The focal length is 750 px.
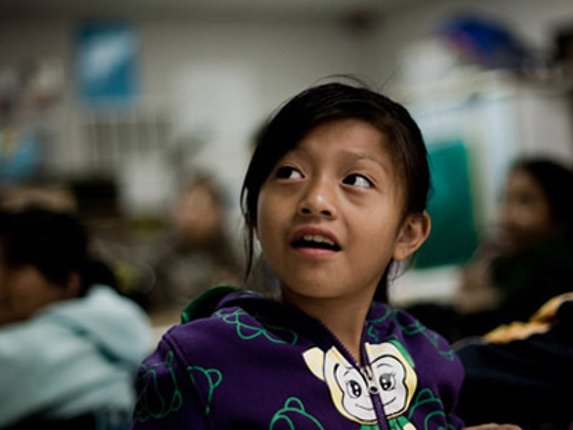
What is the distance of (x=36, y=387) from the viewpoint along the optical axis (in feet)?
5.24

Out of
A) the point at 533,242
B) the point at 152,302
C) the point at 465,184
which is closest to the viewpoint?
the point at 533,242

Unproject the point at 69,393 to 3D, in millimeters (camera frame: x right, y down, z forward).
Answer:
(-470, 386, 1652)

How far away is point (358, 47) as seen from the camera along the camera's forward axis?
7.38m

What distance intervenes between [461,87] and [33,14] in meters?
3.42

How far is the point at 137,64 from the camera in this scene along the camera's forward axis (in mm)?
6396

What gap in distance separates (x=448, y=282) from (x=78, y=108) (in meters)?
3.52

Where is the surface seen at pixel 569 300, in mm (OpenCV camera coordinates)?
(458, 138, 1204)

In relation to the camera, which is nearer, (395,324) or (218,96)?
(395,324)

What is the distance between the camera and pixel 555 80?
508 centimetres

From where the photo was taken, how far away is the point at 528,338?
120 cm

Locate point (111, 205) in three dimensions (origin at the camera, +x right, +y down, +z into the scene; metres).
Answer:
(-1.26, -0.07, 5.45)

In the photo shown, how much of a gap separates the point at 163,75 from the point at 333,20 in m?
1.77

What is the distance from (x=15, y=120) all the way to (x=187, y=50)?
1.61m

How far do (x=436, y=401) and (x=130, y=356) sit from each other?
1.06 m

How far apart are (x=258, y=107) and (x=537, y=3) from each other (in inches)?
101

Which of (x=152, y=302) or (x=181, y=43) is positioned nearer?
(x=152, y=302)

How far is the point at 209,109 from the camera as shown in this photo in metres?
6.62

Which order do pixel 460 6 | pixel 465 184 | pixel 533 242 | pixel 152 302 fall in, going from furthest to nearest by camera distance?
pixel 460 6
pixel 465 184
pixel 152 302
pixel 533 242

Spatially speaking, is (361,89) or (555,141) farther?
(555,141)

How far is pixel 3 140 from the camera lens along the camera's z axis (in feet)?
19.0

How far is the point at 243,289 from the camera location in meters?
0.94

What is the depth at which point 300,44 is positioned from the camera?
23.3 ft
